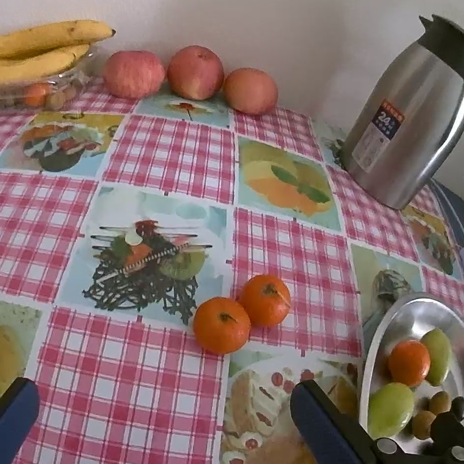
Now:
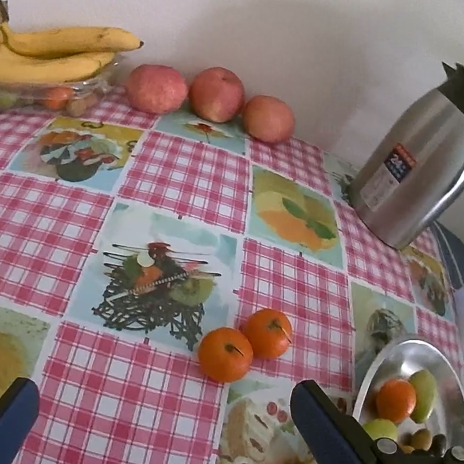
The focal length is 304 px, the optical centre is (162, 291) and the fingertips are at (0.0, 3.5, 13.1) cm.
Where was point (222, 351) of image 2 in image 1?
[217, 321]
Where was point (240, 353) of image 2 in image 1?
[235, 321]
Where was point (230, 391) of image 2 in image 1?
[231, 364]
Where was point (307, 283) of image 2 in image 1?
[304, 248]
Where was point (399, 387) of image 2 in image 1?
[411, 348]
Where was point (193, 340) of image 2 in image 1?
[188, 314]
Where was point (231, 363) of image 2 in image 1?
[227, 333]
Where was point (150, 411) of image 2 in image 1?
[149, 390]
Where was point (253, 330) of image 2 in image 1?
[249, 298]
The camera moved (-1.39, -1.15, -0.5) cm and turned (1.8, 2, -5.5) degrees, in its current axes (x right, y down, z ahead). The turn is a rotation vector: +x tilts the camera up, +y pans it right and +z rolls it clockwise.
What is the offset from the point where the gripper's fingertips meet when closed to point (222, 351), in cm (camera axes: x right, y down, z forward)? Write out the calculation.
Same point in image 1: (217, 321)
Lens distortion: too large to triangulate
Depth by eye ≈ 18.8 cm
Right of the camera ≈ 3.9 cm
Down from the camera ≈ 3.8 cm
Offset = (right, down, depth) - fingertips = (3.9, 3.8, 18.8) - (0.0, 3.5, 13.1) = (3.9, 0.3, 5.7) cm
Is that point where the fingertips would close? no
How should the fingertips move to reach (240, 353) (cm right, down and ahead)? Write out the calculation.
Same point in image 1: (235, 321)
Lens distortion: small
Without the rotation = (235, 321) rotated by (-1.8, -2, 5.5) degrees = (220, 337)
Shift in x = 220 - 240 = -20 px
Pixels from centre = 220 - 162 = 58 px
Depth = (focal length × move right - pixels from centre × move ahead) / shift = (304 × (-1.39) - 58 × (-0.5)) / (-20) = (-422.56 - (-29)) / (-20) = -393.56 / (-20) = 19.7 cm
Right of the camera ≈ 5.3 cm
Down from the camera ≈ 4.2 cm
Offset = (right, down, depth) - fingertips = (5.3, 4.2, 19.7) - (0.0, 3.5, 13.1) = (5.3, 0.7, 6.6) cm
Is that point where the fingertips would close? no
